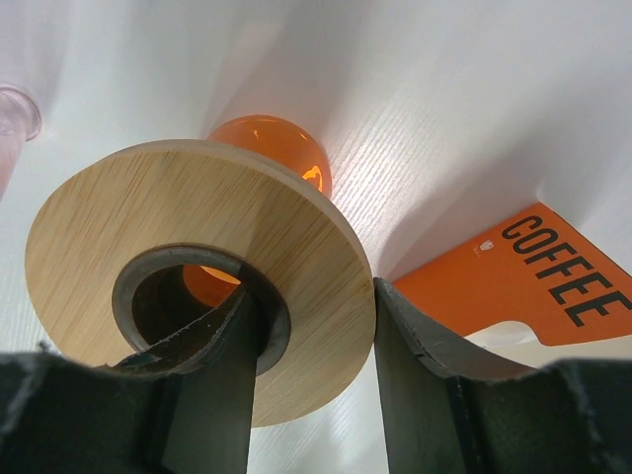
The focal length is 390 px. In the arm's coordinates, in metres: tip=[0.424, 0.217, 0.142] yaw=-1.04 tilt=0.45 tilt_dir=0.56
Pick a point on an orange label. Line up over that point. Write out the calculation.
Orange label: at (529, 271)
Going straight down, the gripper lands at: (317, 283)
Error right in the picture ≈ 0.115 m
Error up in the picture ≈ -0.028 m, after correcting for the viewing angle (in raw pixels, the point is above the landing spot)
Picture right, in the arm's axes = (cos(yaw), sin(yaw)) = (cos(-1.04), sin(-1.04)) = (0.506, -0.862)
Picture up, in the arm's axes = (-sin(yaw), cos(yaw)) = (0.862, 0.506)
Move = error right × picture right + error up × picture up = 0.115 × (0.506, -0.862) + (-0.028) × (0.862, 0.506) = (0.034, -0.113) m
Target = tip + move = (0.424, 0.217) + (0.034, -0.113) = (0.458, 0.104) m
Length of the move = √(0.034² + (-0.113)²) = 0.118 m
Lined up already (within 0.02 m)? 0.118 ≥ 0.02, so no
